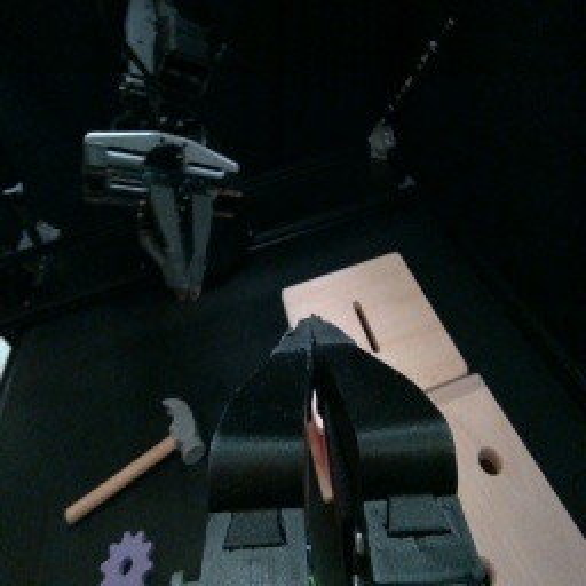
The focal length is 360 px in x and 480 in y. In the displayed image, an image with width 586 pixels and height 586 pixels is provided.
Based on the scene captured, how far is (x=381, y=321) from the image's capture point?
0.377 meters

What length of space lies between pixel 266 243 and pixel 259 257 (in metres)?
0.032

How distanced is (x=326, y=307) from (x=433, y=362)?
12.0cm

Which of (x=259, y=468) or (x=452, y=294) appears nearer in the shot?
(x=259, y=468)

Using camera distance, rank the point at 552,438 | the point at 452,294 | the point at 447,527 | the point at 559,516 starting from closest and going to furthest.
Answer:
the point at 447,527 → the point at 559,516 → the point at 552,438 → the point at 452,294

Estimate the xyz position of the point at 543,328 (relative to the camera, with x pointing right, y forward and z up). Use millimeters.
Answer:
(347, 492, -36)

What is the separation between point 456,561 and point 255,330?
496mm

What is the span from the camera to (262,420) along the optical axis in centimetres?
8.0

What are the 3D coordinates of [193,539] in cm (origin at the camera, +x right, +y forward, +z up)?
(-10.4, 37.4, -19.3)

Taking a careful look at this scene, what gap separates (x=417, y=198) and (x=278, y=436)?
729 mm

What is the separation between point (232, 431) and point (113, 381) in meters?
0.518

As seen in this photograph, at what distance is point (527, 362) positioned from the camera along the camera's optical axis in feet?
1.546

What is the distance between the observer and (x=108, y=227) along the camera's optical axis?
2.506 feet

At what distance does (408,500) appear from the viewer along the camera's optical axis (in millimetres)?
71

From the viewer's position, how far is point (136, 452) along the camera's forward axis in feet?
1.468

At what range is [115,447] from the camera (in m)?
0.456

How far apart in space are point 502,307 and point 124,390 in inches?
22.16

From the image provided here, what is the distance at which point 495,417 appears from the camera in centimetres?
28.4

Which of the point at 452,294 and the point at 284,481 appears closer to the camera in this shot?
the point at 284,481

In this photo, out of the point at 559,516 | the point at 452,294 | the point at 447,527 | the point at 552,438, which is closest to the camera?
the point at 447,527

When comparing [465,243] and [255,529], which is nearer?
[255,529]

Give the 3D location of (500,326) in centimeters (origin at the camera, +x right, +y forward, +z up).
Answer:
(29.8, 51.3, -3.5)

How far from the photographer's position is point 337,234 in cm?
69.2
